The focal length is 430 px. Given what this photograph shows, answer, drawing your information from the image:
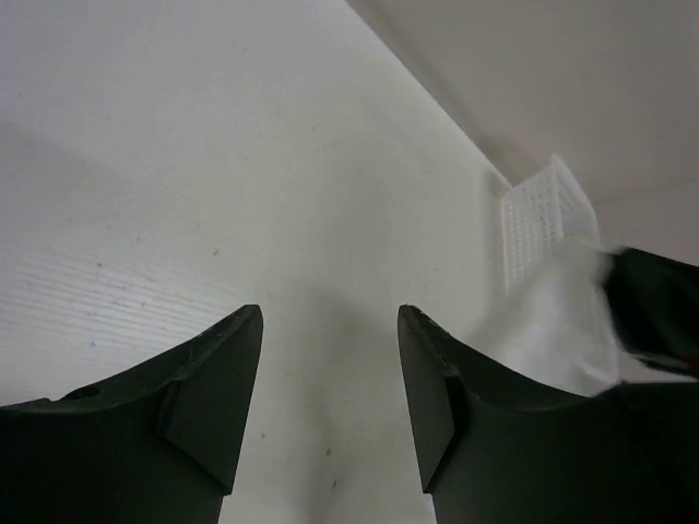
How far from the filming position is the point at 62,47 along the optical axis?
0.827 ft

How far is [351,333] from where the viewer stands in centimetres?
39.8

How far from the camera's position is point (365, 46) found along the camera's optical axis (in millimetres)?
505

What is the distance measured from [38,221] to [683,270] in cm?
38.7

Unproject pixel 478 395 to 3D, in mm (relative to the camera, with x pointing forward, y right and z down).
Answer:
(68, 22, 21)

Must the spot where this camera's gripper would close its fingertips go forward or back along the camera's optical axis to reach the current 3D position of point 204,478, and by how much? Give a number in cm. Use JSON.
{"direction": "back", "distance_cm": 5.7}

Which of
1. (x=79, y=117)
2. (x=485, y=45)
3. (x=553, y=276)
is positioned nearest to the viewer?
(x=79, y=117)

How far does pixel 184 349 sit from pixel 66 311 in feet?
0.56

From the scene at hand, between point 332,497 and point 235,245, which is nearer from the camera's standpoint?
point 235,245

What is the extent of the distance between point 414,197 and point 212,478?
467mm

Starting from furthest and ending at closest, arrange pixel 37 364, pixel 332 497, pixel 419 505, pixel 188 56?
pixel 419 505, pixel 332 497, pixel 188 56, pixel 37 364

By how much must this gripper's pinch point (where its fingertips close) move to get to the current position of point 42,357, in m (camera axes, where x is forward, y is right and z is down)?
(0.069, -0.151, 0.030)

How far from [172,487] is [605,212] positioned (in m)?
0.99

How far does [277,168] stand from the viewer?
0.36 m

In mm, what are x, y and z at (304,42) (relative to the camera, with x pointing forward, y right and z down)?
(420, -37, -225)

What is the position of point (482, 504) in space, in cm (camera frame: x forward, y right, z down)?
(6.9, 2.3, 3.9)

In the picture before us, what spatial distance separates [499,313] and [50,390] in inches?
23.39

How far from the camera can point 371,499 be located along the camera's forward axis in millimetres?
380

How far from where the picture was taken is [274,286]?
34.1 centimetres

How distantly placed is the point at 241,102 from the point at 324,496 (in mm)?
328

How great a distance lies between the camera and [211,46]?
0.34m

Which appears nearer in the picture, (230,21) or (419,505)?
(230,21)

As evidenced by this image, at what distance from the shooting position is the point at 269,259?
1.120 ft

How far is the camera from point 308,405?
13.59 inches

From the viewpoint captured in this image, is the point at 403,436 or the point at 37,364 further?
the point at 403,436

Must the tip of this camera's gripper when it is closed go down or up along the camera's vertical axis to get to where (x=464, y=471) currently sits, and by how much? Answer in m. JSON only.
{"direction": "down", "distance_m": 0.017}

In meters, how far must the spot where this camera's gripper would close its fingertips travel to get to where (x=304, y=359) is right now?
0.21
